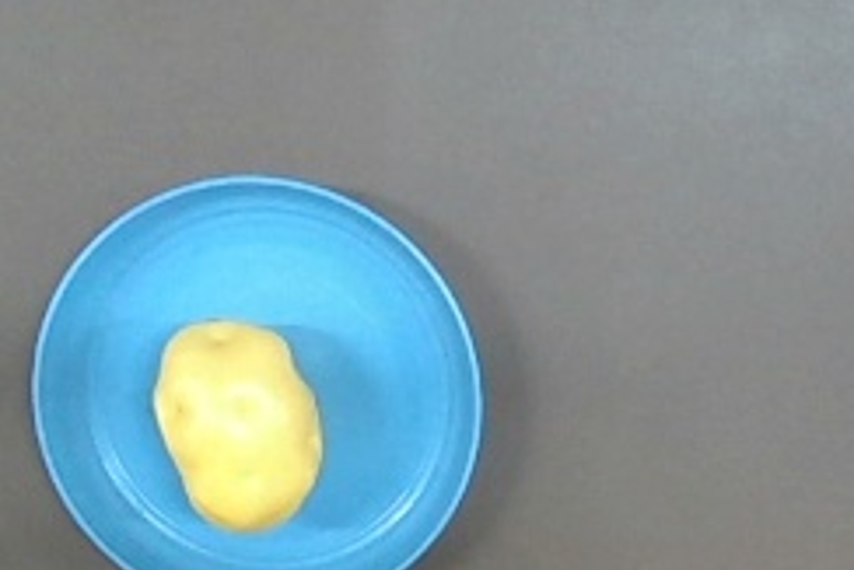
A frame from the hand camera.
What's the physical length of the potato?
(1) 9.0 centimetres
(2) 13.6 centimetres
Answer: 1
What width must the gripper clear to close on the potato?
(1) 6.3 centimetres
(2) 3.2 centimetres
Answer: 1
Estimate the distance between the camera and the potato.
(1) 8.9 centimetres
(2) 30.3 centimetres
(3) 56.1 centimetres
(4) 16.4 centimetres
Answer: 3
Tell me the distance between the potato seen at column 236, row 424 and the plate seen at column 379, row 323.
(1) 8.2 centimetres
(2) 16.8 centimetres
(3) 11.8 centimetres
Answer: 1
